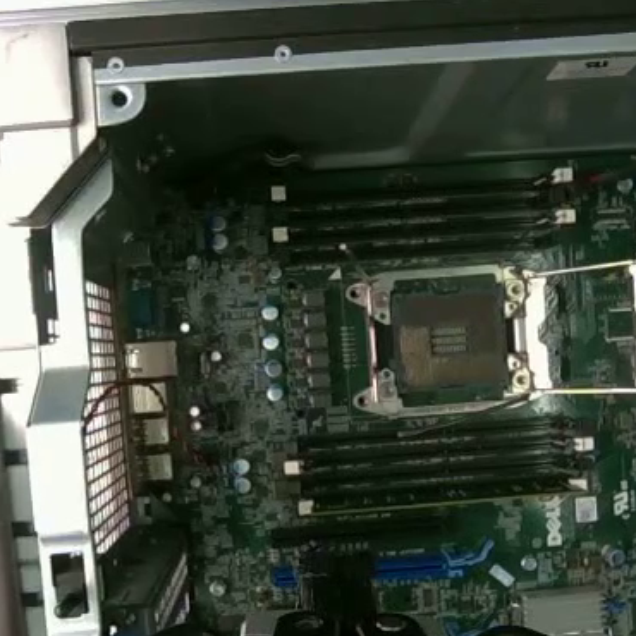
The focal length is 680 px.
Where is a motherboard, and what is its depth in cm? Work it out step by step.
Location: (427, 384)
Edge pixels: (413, 169), (430, 626)
Span in the image = √((430 - 413)² + (626 - 169)²) = 457 px
Physical span ≈ 24.1 cm
Depth = focal length × physical span / span in the image = 680 × 24.1 / 457 = 35.9 cm
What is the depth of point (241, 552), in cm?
35.6
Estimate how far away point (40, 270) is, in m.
0.217
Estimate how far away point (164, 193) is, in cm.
35.0
